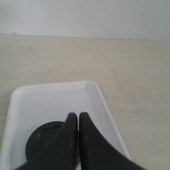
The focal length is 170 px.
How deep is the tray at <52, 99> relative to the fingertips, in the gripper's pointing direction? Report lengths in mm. About 238 mm, forward only.
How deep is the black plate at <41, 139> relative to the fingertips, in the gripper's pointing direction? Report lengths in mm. About 133 mm, forward only.
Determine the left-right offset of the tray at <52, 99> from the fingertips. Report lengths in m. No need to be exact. About 0.06 m to the left, I think.
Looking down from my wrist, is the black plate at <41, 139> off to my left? yes
